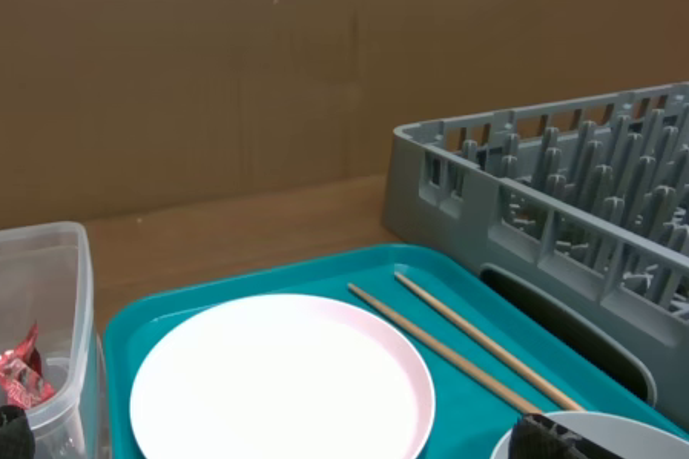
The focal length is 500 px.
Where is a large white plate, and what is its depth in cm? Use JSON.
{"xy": [283, 393], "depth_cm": 32.4}
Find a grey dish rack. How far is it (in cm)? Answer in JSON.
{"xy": [519, 203], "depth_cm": 38.2}
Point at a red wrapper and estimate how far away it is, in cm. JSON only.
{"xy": [14, 369], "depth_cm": 28.3}
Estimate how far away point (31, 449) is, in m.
0.097
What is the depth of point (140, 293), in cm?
44.8
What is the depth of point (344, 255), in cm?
45.2
